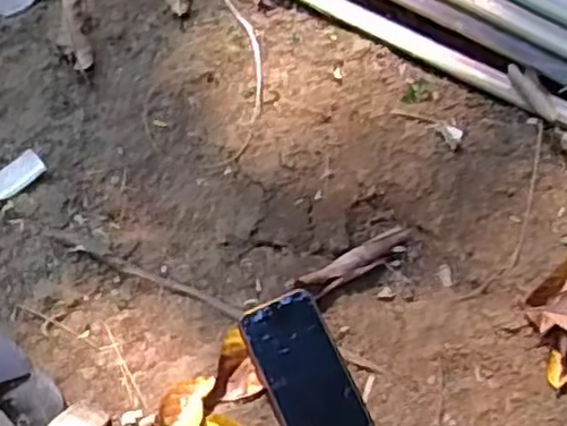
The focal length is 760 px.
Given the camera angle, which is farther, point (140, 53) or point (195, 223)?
point (140, 53)

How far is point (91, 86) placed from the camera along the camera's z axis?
2.694ft

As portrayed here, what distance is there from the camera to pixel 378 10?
90.2cm

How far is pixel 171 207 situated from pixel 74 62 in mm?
197

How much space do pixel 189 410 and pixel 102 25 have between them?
1.474 feet

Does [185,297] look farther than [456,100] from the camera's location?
No

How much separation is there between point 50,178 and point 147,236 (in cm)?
11.7

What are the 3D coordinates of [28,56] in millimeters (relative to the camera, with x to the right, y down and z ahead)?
(-277, -168, 832)

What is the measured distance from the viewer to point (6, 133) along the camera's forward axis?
0.779 metres

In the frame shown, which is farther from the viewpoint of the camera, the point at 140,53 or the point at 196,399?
the point at 140,53

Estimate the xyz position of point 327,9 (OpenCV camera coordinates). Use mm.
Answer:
(47, -228, 910)

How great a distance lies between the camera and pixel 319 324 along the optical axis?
0.680m

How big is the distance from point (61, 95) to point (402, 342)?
434 mm

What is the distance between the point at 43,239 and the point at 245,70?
283 millimetres

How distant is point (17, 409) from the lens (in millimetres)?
640

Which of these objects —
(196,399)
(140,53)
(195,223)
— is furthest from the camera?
(140,53)

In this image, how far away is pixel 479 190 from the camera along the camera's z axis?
78.6cm

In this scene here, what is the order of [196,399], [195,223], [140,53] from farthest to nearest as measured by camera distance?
[140,53]
[195,223]
[196,399]

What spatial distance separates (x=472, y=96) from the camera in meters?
0.851

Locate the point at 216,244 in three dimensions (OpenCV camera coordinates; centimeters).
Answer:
(-6.6, 3.1, 73.9)

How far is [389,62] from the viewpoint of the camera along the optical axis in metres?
0.861

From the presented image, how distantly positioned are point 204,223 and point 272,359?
158mm

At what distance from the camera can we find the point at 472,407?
683 millimetres
